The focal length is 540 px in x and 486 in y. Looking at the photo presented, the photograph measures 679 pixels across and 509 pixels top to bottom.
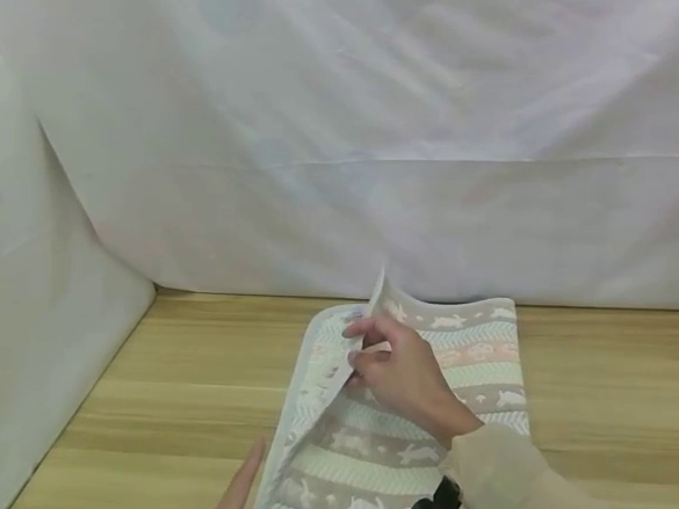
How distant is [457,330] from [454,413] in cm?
22.4

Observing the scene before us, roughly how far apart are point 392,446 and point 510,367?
0.504 feet

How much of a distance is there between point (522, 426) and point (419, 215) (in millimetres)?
276

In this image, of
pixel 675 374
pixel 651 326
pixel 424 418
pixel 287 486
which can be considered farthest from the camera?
pixel 651 326

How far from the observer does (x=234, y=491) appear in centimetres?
44.9

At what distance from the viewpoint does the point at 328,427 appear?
0.525 meters

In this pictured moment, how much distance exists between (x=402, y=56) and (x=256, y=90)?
0.514ft

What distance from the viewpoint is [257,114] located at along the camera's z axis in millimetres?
584

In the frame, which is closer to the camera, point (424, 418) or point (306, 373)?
point (424, 418)

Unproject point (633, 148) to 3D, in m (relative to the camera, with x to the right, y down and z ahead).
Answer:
(0.305, -0.121, 0.519)

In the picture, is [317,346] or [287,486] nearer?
[287,486]

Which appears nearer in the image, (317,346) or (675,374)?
(675,374)

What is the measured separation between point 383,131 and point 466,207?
0.136 m

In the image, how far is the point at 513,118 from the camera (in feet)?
1.747

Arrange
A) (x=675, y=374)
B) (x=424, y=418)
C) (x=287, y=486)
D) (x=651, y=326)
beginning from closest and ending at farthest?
1. (x=424, y=418)
2. (x=287, y=486)
3. (x=675, y=374)
4. (x=651, y=326)

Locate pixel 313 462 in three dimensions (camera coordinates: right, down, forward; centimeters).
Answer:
(-2.1, 20.7, 50.6)

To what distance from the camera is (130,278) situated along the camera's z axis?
2.417ft

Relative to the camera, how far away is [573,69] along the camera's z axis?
0.491m

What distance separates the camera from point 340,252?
2.232ft

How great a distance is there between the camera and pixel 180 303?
2.515ft

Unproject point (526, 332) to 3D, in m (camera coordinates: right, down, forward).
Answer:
(0.231, 0.108, 0.649)

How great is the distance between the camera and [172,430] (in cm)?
62.3

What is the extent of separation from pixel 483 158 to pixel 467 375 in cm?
26.4
